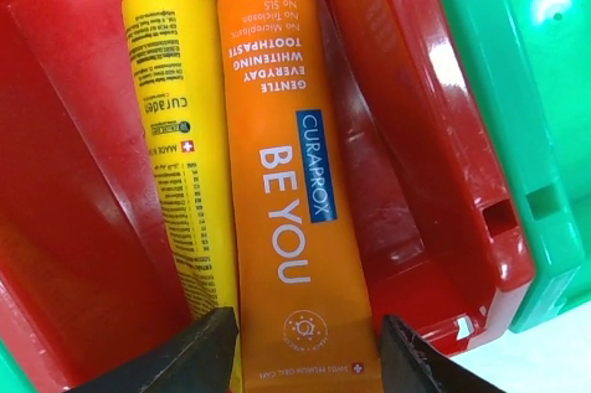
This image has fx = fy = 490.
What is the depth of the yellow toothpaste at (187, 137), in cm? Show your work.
Actual span ≈ 2.4 cm
Edge pixels: (147, 141), (225, 134)
Span in pixels = √((225 - 147)² + (141 - 134)²) = 78 px
Distance from the camera = focal length × actual span / span in pixels = 490 × 2.4 / 78 = 15.1 cm
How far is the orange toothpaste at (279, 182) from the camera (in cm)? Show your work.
Actual span ≈ 3.3 cm
Edge pixels: (232, 187), (343, 176)
Span in pixels = √((343 - 232)² + (187 - 176)²) = 112 px
Distance from the camera = focal length × actual span / span in pixels = 490 × 3.3 / 112 = 14.4 cm
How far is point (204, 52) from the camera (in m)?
0.140
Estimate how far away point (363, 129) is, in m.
0.177
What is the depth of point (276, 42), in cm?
13.7
